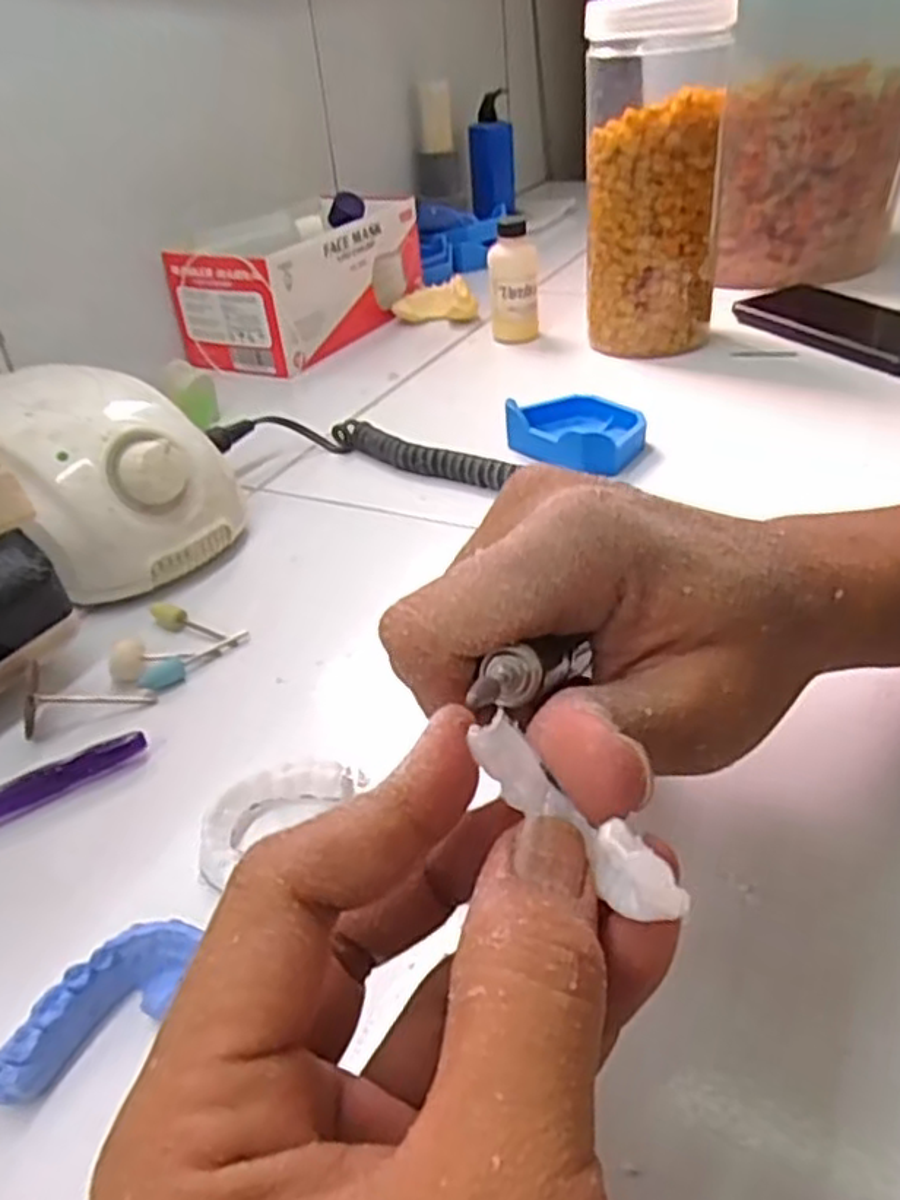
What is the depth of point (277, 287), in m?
0.657
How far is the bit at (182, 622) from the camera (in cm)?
38.2
